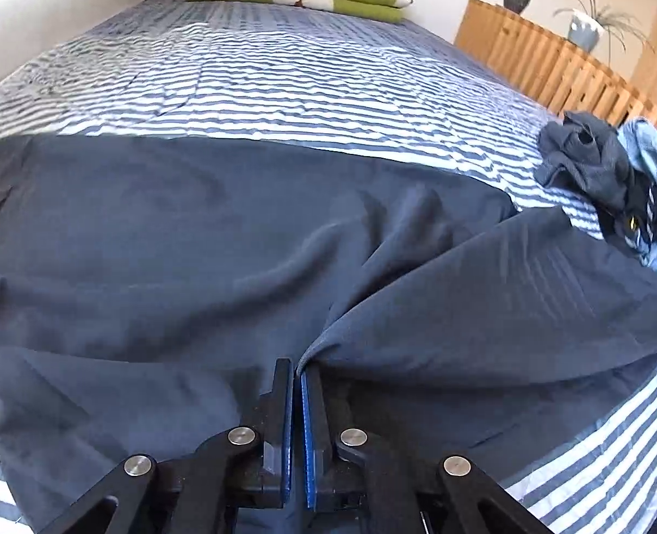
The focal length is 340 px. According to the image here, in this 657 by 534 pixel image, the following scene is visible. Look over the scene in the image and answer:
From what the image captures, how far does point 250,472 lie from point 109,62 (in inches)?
22.94

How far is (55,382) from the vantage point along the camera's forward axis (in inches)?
4.24

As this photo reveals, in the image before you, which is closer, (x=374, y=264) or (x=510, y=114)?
(x=374, y=264)

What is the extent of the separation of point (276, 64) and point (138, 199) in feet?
1.13

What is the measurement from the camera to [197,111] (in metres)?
0.29

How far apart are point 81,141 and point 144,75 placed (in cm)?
19.5

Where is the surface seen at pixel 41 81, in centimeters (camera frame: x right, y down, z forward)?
(-43.7, -30.0, 31.6)

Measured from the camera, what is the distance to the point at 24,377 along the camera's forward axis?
10.0 centimetres

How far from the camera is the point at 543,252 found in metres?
0.25

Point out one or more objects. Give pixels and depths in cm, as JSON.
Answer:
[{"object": "dark grey pants", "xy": [185, 257], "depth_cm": 17.7}, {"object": "striped bed cover", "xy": [272, 74], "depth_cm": 39.6}]

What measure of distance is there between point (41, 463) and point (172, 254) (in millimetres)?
134

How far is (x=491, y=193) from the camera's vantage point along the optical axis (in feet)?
0.98

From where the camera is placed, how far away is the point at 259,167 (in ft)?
0.79

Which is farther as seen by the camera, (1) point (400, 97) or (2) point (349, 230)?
(1) point (400, 97)

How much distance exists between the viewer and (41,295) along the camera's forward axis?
13.2 centimetres

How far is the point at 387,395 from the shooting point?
5.77 inches

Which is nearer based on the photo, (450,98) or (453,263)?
(453,263)

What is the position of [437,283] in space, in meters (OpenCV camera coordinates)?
(0.061, 0.009, 0.183)
